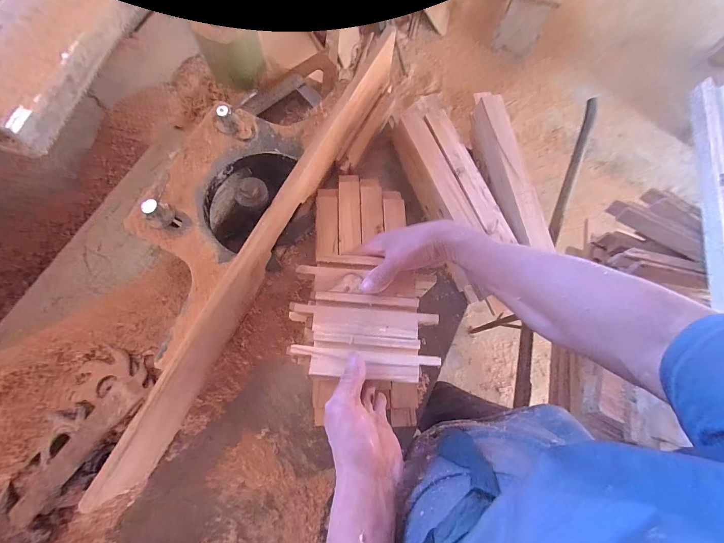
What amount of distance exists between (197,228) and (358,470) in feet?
1.27

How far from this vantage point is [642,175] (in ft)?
5.16

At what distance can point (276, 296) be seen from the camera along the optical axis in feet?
1.87

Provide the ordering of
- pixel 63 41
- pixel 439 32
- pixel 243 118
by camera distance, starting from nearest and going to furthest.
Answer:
1. pixel 63 41
2. pixel 243 118
3. pixel 439 32

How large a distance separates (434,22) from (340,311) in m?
1.89

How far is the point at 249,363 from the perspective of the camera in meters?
0.53

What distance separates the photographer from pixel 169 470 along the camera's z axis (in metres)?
0.49

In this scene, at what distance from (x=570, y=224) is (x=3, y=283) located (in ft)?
6.93

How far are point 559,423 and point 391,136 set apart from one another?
0.56 m

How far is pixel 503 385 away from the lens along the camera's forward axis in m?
1.32

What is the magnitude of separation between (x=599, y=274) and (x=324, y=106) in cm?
46.9

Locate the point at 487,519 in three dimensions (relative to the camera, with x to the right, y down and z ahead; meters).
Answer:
(0.097, 0.192, 0.252)

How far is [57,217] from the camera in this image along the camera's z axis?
109.7cm

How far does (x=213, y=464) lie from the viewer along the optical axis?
49.2cm

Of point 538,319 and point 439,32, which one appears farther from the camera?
point 439,32

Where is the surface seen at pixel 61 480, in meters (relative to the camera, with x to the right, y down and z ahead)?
(-0.392, 0.272, 0.424)

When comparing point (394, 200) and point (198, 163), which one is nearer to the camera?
point (198, 163)

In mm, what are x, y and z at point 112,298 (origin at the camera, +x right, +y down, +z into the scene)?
(-427, 46, 557)

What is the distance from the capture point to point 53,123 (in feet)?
0.81

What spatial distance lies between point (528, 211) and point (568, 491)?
0.41 metres

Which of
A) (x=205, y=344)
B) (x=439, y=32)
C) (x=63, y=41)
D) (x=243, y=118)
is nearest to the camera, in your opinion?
(x=63, y=41)

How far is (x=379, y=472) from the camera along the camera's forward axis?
301 millimetres
